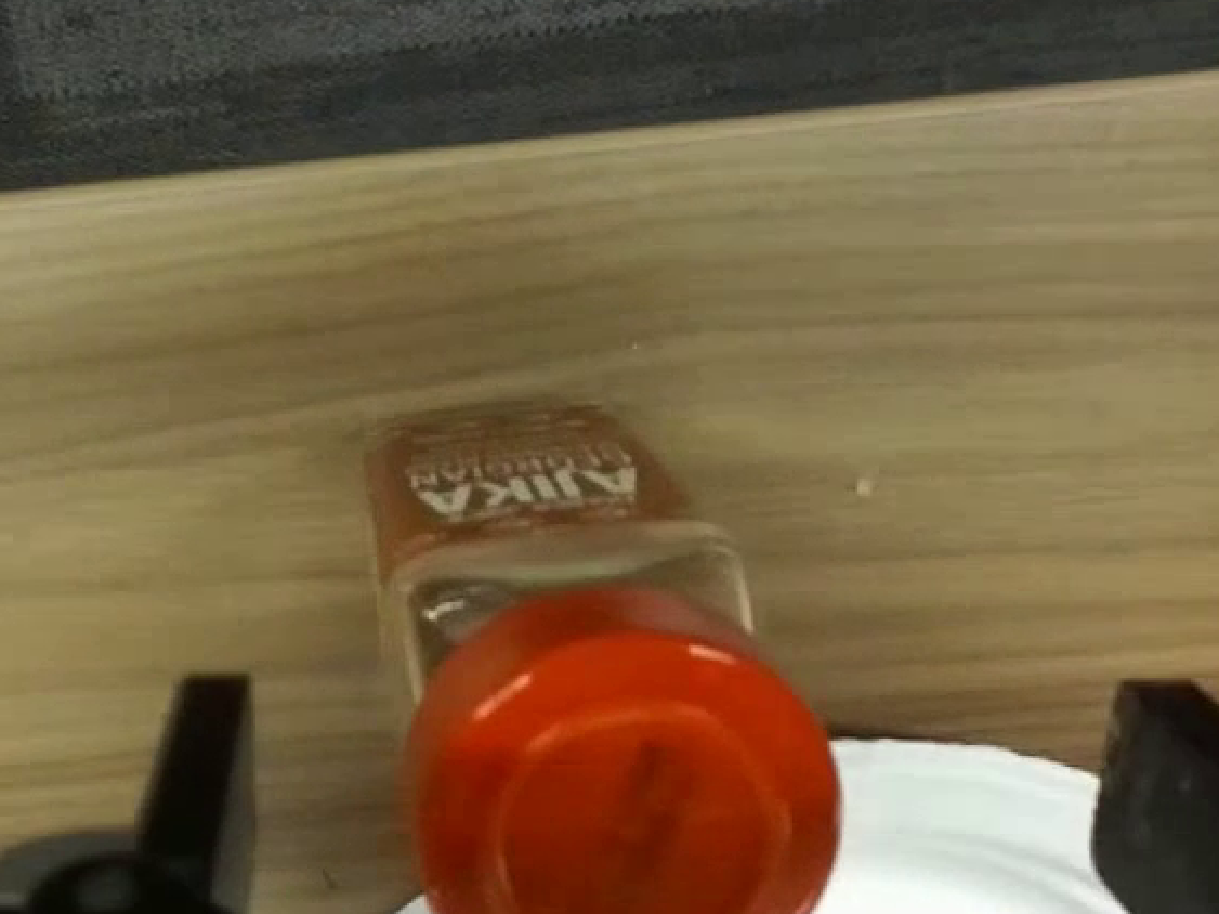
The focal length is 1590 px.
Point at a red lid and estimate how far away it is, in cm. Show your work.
Pixel: (622, 782)
Edge pixels: (417, 840), (829, 758)
Size in the image = √((829 - 417)² + (840 - 758)²) = 420 px
True size ≈ 4.1 cm
Depth = focal length × true size / size in the image = 1590 × 4.1 / 420 = 15.5 cm
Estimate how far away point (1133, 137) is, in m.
0.249
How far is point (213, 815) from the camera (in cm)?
12.8
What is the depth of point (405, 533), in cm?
19.6
